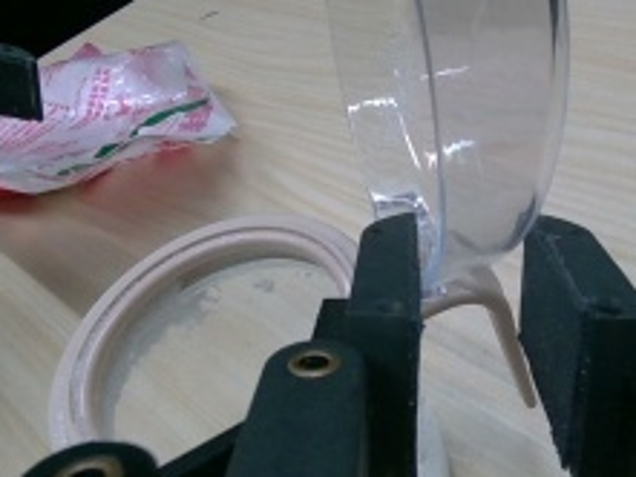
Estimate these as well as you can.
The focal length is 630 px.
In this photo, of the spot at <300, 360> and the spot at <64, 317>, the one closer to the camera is the spot at <300, 360>.
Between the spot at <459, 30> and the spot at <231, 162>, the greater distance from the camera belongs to the spot at <231, 162>.
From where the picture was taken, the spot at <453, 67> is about 3 inches away.
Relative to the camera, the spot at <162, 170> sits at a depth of 15 inches.
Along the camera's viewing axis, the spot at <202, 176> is 14 inches out.
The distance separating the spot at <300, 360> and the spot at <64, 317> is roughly 11 inches.
